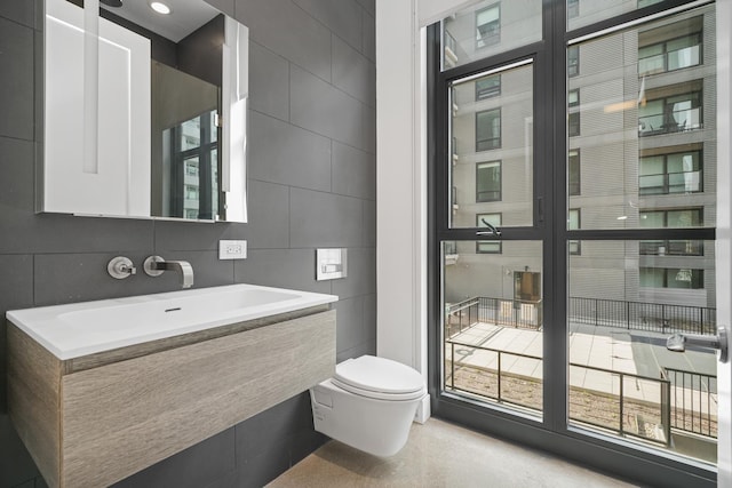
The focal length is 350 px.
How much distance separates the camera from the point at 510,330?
2016 mm

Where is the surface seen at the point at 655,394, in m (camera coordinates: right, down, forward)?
(1.35, 0.70, 1.64)

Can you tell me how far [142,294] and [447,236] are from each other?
162 cm

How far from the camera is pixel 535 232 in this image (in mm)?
1889

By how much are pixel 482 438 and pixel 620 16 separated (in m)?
2.25

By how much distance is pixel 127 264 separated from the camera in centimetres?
116

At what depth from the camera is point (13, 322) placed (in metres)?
0.90

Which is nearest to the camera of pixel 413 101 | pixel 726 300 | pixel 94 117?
pixel 726 300

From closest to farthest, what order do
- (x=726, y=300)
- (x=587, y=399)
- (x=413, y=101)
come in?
1. (x=726, y=300)
2. (x=587, y=399)
3. (x=413, y=101)

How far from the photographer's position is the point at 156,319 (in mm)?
1118

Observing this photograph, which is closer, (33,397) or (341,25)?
(33,397)

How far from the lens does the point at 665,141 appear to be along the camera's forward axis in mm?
1600

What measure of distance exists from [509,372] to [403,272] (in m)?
0.84

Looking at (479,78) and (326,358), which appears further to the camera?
(479,78)

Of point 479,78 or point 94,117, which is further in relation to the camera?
point 479,78

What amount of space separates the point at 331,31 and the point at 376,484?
231 centimetres

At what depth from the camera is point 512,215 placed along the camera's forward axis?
1.99m

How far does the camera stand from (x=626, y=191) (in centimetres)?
168

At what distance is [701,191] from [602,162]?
398mm

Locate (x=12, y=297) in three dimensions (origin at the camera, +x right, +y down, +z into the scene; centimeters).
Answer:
(-96, 15, 95)

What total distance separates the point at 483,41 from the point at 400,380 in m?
1.95

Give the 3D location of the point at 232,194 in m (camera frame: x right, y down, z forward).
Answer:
(-0.54, -0.20, 1.44)

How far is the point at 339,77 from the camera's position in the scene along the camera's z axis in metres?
2.00
